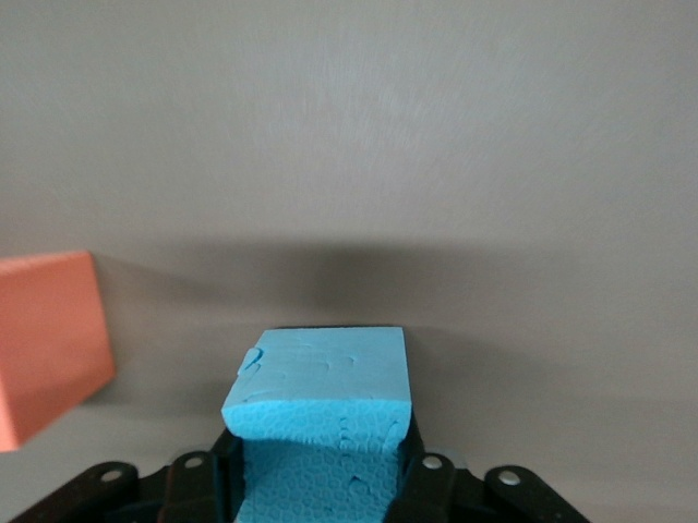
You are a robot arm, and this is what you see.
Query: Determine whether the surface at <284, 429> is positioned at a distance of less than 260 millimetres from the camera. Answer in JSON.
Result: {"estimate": true}
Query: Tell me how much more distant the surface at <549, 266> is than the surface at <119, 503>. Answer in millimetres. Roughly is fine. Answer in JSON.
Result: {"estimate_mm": 84}
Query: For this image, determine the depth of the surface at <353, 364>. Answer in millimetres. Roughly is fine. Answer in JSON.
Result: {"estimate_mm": 149}
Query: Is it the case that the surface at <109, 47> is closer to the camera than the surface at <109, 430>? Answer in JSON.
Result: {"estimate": true}
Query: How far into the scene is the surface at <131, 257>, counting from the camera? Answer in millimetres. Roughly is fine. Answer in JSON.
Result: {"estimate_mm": 191}
